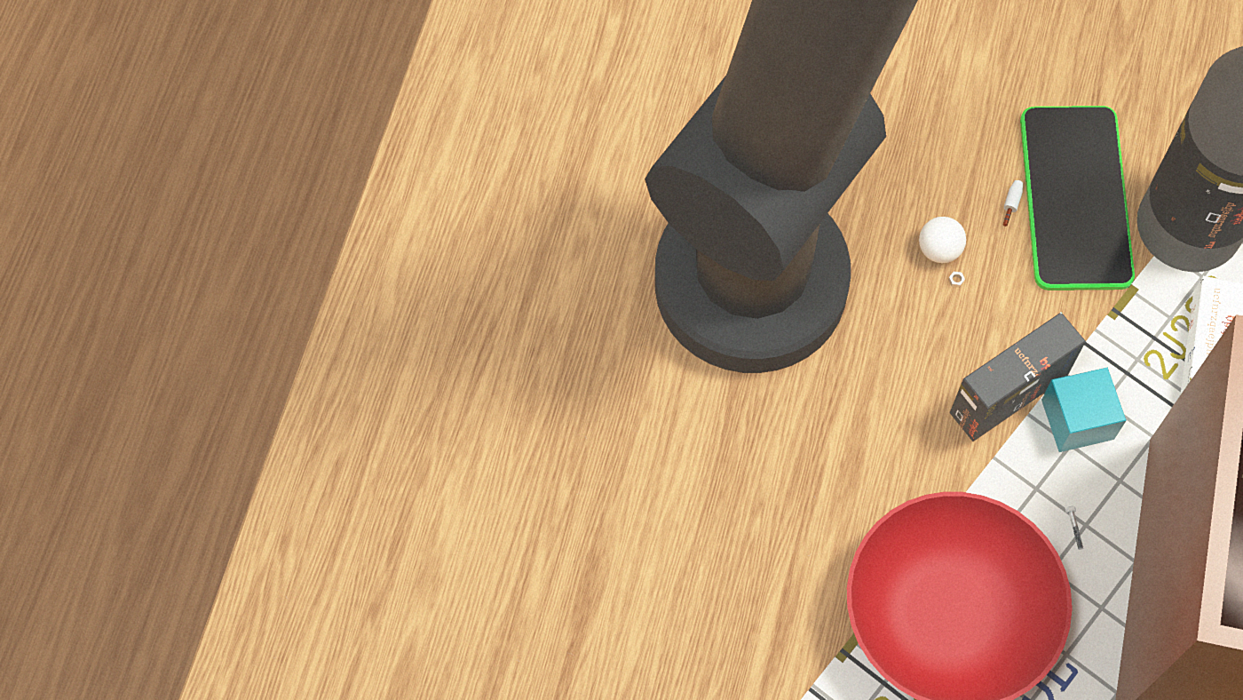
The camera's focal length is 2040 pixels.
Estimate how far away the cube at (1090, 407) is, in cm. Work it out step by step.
Real size: about 4.8 cm
Opposite edges: (1048, 417), (1119, 401)
Size in pixels = sqrt((1119 - 1048)^2 + (417 - 401)^2) = 73 px
Depth = focal length * real size / size in pixels = 2040 * 4.8 / 73 = 134.1 cm
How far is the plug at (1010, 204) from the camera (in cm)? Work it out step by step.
Real size: about 3.6 cm
Opposite edges: (1004, 225), (1019, 180)
Size in pixels = sqrt((1019 - 1004)^2 + (225 - 180)^2) = 47 px
Depth = focal length * real size / size in pixels = 2040 * 3.6 / 47 = 156.3 cm
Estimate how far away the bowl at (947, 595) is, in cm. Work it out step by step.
Real size: about 14.4 cm
Opposite edges: (847, 595), (1070, 595)
Size in pixels = 1070 - 847 = 223 px
Depth = focal length * real size / size in pixels = 2040 * 14.4 / 223 = 131.7 cm
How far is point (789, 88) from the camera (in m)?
1.08
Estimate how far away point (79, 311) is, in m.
2.46
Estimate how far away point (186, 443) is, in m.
2.40
